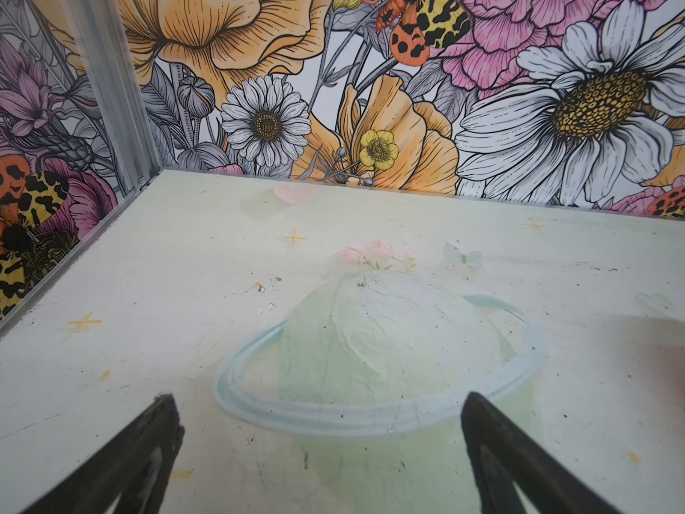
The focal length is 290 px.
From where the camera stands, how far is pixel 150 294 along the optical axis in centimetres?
24.7

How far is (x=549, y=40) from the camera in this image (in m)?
0.359

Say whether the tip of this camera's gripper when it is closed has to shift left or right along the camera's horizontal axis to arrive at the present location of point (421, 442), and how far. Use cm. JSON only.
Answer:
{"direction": "right", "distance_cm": 5.8}

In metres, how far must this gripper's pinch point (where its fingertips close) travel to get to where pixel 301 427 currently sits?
0.111

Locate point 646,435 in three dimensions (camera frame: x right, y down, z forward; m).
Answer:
(0.212, 0.117, 0.222)

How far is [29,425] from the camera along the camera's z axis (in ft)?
0.546

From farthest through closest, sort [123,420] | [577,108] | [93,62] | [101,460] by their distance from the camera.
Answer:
[577,108]
[93,62]
[123,420]
[101,460]

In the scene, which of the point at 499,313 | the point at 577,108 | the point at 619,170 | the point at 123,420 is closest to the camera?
the point at 123,420

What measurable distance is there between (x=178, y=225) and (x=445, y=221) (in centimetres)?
33.2

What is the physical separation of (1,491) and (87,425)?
0.133 ft

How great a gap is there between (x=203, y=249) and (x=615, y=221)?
56.4cm

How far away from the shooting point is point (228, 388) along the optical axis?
200 millimetres

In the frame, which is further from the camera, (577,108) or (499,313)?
(577,108)

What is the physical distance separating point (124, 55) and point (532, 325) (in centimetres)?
54.8

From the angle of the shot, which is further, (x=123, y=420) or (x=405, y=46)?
(x=405, y=46)

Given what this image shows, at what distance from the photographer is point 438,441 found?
19.7 centimetres

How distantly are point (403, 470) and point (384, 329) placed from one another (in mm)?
96

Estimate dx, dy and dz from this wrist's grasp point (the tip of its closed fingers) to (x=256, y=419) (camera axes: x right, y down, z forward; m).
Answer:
(-0.050, 0.051, 0.094)

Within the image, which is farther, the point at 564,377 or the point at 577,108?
the point at 577,108

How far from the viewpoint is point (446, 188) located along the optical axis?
476 mm

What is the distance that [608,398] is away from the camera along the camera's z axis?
238 millimetres

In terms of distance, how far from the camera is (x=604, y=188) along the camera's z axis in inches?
19.09

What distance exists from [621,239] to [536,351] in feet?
0.893

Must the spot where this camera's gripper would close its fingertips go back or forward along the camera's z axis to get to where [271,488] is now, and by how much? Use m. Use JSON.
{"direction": "forward", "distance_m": 0.070}

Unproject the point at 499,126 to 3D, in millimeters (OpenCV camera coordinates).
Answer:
(220, -173, 419)

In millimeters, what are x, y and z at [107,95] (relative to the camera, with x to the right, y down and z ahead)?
(-302, -194, 344)

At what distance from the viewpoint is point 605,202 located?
0.500 metres
